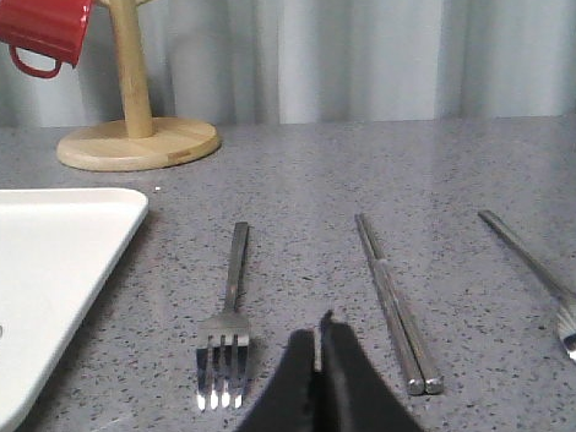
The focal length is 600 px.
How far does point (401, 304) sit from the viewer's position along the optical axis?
0.311 metres

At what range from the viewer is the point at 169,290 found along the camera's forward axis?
0.339 meters

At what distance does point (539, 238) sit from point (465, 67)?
0.322 meters

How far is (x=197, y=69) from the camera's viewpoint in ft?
2.135

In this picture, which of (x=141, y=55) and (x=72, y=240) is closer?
(x=72, y=240)

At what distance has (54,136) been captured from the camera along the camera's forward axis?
0.643m

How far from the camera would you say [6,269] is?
0.365 m

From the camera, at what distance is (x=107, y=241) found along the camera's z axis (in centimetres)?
39.6

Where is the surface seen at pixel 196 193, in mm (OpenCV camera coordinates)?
(-72, -17, 477)

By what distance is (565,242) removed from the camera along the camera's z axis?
378 mm

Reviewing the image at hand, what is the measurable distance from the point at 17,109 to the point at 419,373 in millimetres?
579

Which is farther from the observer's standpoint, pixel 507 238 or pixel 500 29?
pixel 500 29

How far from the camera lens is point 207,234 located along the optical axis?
40.7 centimetres

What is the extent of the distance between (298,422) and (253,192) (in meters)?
0.400

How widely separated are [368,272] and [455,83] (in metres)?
0.382

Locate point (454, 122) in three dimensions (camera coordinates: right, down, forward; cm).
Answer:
(18.3, -10.3, 65.9)

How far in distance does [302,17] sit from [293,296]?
0.385 meters

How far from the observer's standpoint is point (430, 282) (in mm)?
338

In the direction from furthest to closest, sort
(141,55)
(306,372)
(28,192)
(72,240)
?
(141,55)
(28,192)
(72,240)
(306,372)

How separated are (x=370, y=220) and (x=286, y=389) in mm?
336

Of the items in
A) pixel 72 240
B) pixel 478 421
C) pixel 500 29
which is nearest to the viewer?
pixel 478 421

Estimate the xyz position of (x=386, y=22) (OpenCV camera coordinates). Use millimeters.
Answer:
(104, -204, 632)

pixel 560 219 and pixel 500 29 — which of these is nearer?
pixel 560 219
